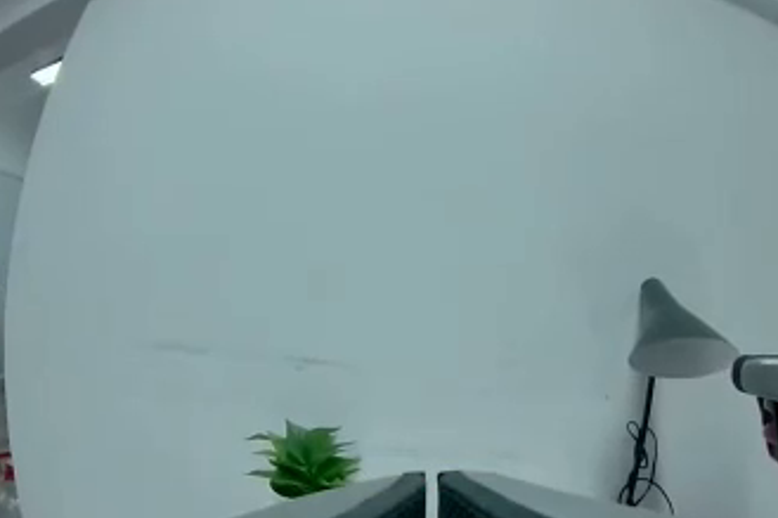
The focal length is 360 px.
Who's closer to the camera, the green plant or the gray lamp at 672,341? gray lamp
